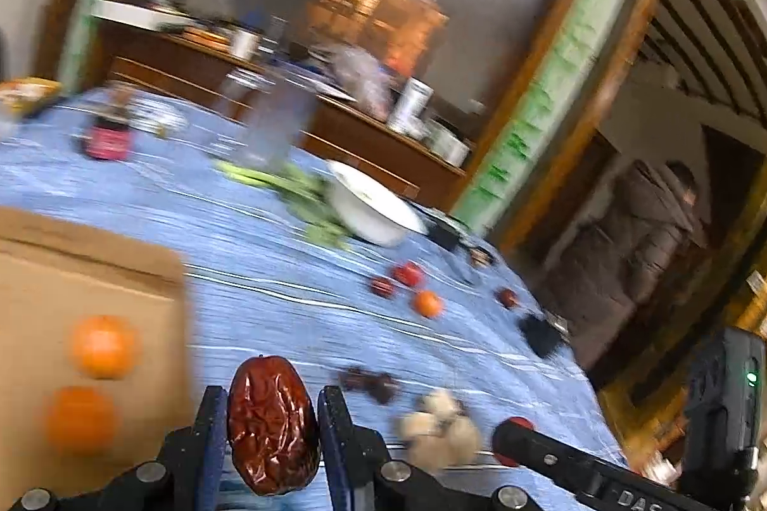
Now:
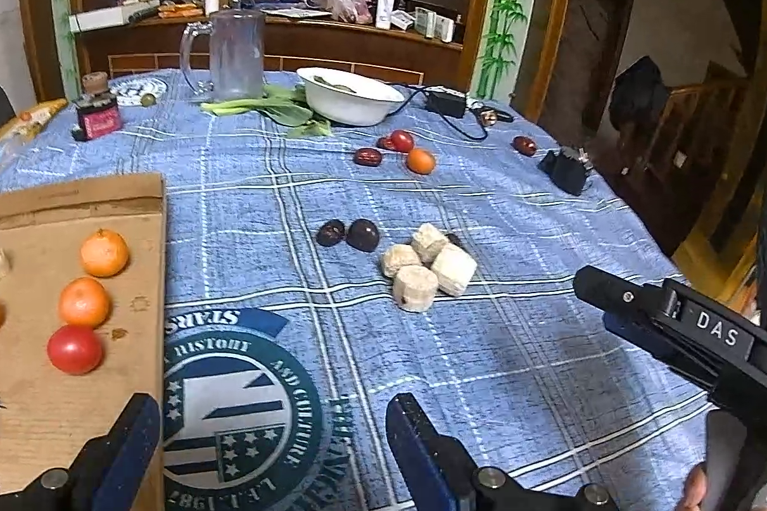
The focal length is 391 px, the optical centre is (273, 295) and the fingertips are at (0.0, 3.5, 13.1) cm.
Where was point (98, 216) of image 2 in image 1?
[99, 278]
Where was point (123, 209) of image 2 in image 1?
[131, 281]
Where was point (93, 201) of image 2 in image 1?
[97, 257]
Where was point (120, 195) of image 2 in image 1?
[132, 264]
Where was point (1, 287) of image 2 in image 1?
out of view
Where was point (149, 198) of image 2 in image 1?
[166, 280]
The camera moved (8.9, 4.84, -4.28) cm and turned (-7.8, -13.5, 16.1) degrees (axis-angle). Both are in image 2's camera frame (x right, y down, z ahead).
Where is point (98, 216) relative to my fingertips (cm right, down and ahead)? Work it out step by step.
Same point in image 1: (99, 278)
Lens distortion: large, but it mostly cancels out here
Without the rotation = (99, 278) rotated by (7.8, 13.5, -16.1) degrees = (194, 261)
Shift in x = 194 - 98 = 96 px
Pixels from centre = 194 - 273 = -79 px
Depth = (focal length · move right - pixels from centre · move ahead) / shift = (391 · 8.9 - (-79) · (-4.28)) / 96 = (3479.9 - 338.12) / 96 = 3141.78 / 96 = 32.7 cm
Right of the camera ≈ -16.1 cm
Down from the camera ≈ -7.3 cm
From the fingertips = (right, down, depth) - fingertips = (-16.1, -7.3, 32.7) - (0.0, 3.5, 13.1) = (-16.1, -10.8, 19.6) cm
Would the fingertips close on that exact spot? no
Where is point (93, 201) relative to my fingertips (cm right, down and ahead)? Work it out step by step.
Same point in image 1: (97, 257)
Lens distortion: too large to triangulate
Depth ≈ 31.2 cm
Right of the camera ≈ -16.0 cm
Down from the camera ≈ -8.4 cm
From the fingertips = (right, down, depth) - fingertips = (-16.0, -8.4, 31.2) - (0.0, 3.5, 13.1) = (-16.0, -11.9, 18.1) cm
Would the fingertips close on that exact spot? no
